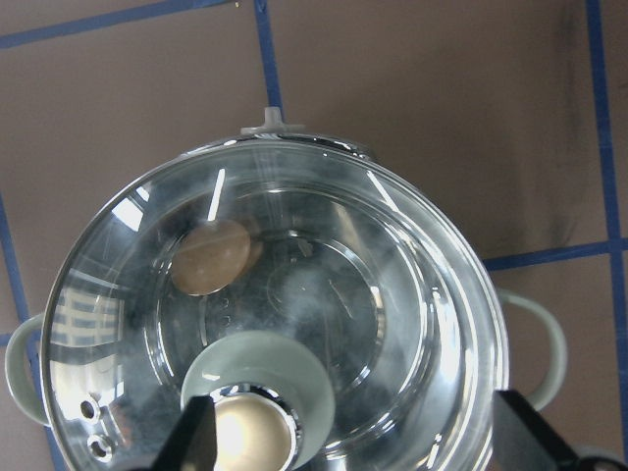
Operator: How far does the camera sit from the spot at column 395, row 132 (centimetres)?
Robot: 34.6cm.
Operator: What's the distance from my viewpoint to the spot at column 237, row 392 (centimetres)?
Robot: 18.3cm.
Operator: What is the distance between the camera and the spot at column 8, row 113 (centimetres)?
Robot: 35.9cm.
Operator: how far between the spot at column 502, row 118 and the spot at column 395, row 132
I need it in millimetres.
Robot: 80mm.
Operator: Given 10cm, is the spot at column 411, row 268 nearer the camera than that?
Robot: No.
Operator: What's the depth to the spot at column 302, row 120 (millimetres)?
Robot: 349mm.
